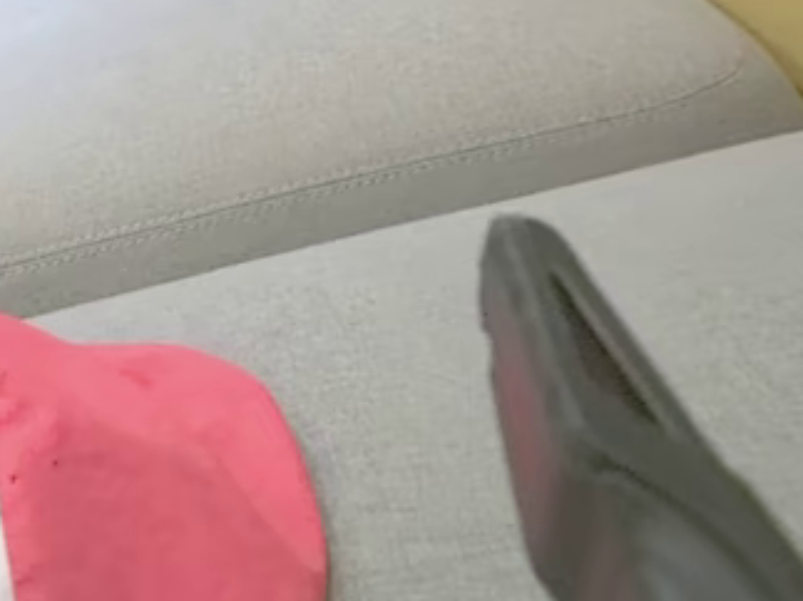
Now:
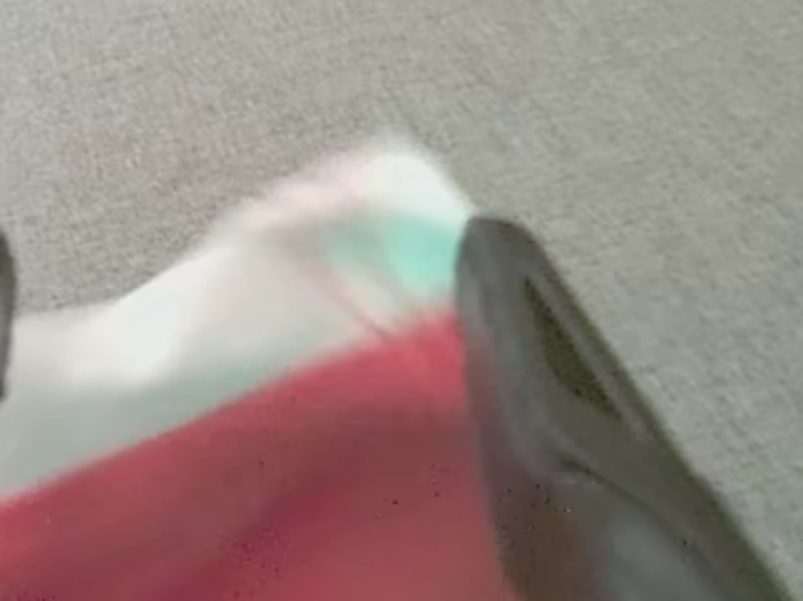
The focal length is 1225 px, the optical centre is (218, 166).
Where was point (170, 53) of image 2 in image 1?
hidden
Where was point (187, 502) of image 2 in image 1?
hidden
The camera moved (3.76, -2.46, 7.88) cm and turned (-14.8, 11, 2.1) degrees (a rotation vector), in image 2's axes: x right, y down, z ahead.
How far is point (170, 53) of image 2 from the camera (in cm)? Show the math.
In image 1: hidden, so can't triangulate
Estimated depth ≈ 29.8 cm
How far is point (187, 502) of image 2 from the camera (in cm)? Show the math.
In image 1: hidden, so can't triangulate
Estimated depth ≈ 12.5 cm
